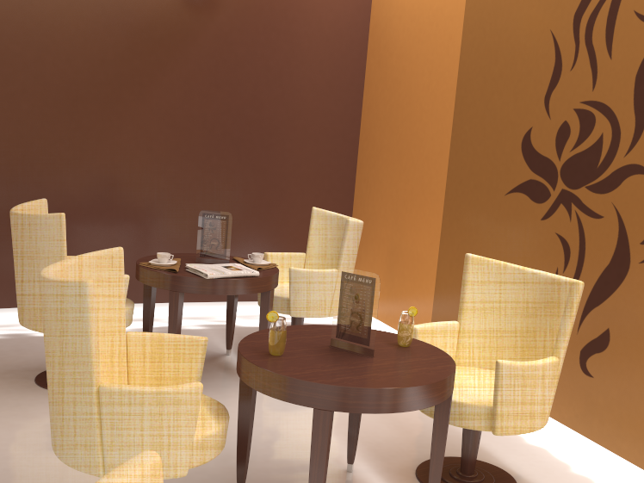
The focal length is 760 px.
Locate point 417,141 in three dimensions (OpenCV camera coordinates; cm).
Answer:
(71, -75, 570)

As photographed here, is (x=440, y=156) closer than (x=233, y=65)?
Yes

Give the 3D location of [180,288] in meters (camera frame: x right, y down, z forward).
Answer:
(-0.80, 0.27, 4.36)

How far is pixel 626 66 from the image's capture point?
3.75 m

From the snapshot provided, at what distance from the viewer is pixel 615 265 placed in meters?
3.78

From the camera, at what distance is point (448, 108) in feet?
17.4

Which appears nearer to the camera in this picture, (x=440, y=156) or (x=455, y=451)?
(x=455, y=451)

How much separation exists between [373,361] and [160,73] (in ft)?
12.1

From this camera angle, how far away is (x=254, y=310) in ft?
21.8

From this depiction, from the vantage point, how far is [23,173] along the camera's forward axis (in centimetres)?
554

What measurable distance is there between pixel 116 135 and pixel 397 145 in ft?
7.03

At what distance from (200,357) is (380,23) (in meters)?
4.08

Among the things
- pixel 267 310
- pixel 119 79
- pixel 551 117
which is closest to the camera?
pixel 551 117

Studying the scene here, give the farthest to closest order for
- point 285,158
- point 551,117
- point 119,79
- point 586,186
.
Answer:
point 285,158, point 119,79, point 551,117, point 586,186

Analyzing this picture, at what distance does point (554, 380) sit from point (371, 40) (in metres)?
4.00

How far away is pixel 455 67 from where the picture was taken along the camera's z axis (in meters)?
5.24

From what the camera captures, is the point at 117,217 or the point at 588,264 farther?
the point at 117,217

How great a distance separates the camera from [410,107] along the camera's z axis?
5813 millimetres

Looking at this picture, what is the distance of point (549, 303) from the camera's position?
139 inches

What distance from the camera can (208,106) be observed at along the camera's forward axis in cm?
610

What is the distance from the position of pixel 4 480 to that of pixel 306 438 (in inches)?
55.6

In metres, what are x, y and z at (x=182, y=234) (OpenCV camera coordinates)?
(-1.11, -0.05, 6.17)

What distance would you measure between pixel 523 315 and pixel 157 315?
340 cm
